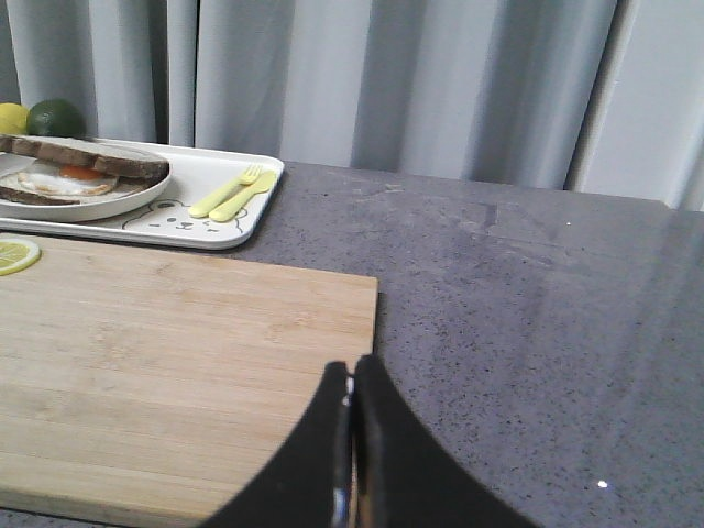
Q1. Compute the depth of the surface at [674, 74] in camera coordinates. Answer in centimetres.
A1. about 67.5 cm

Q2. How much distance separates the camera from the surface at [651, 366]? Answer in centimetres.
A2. about 40.7 cm

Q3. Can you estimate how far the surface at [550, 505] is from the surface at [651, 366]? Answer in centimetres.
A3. about 17.4 cm

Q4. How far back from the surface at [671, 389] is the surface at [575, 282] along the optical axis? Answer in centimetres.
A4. about 13.3 cm

